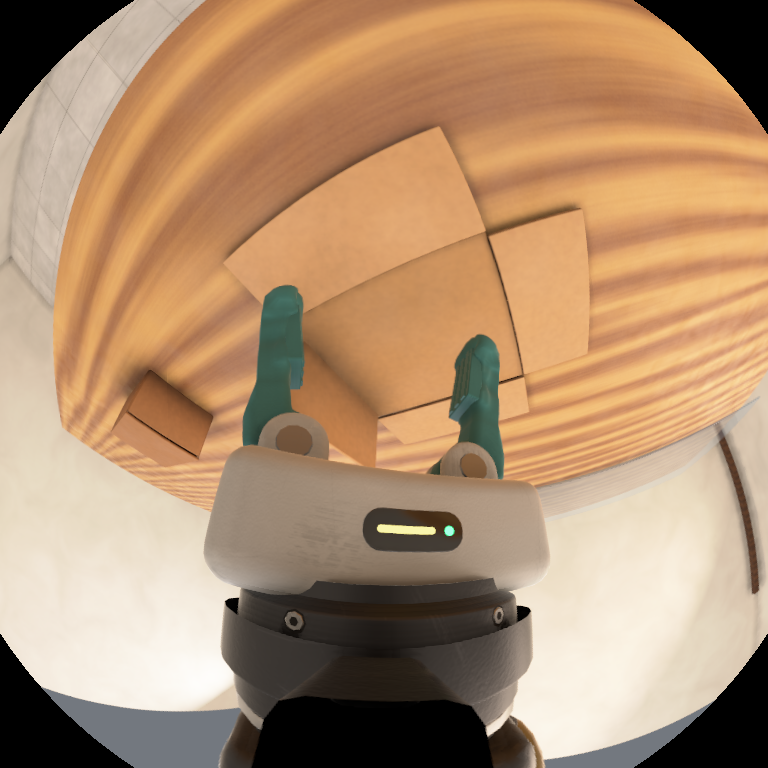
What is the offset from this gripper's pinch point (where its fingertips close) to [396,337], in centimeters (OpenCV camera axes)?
(0.8, -0.6, 6.5)

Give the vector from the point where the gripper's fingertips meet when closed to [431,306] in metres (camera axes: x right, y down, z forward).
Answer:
(0.029, -0.023, 0.044)

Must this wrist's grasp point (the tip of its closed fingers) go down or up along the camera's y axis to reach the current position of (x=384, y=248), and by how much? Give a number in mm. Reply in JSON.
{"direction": "up", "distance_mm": 46}

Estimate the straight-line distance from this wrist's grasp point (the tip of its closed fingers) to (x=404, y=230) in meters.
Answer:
0.054

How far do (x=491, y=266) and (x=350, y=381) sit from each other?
0.138 m

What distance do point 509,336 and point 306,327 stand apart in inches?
5.57

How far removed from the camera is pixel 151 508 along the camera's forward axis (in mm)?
1356

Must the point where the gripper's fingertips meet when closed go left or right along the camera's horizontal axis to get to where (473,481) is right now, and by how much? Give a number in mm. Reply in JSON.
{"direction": "right", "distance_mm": 19}

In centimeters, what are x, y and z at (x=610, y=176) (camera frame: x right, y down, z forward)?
(12.5, -11.5, 8.4)

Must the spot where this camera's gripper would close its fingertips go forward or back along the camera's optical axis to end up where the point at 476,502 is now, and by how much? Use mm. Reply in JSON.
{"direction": "back", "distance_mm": 69}

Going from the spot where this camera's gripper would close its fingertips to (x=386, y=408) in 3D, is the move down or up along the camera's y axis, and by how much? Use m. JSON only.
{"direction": "down", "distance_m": 0.048}

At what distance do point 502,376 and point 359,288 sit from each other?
0.442ft

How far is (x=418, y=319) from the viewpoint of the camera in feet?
0.567

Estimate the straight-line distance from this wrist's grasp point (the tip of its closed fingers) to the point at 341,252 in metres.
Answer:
0.053

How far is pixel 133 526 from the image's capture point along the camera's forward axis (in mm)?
1169

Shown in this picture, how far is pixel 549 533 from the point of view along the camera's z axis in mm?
1380

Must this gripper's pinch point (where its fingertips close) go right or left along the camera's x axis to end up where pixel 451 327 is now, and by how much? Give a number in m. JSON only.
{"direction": "right", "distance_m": 0.044}

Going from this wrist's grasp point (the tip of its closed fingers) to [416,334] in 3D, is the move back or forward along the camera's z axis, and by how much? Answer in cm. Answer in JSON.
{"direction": "forward", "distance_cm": 6.2}

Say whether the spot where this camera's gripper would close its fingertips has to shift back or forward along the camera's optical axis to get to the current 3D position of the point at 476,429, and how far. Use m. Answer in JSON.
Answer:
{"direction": "back", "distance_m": 0.033}

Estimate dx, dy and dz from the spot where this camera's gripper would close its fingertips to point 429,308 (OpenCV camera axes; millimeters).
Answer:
(28, -22, 45)
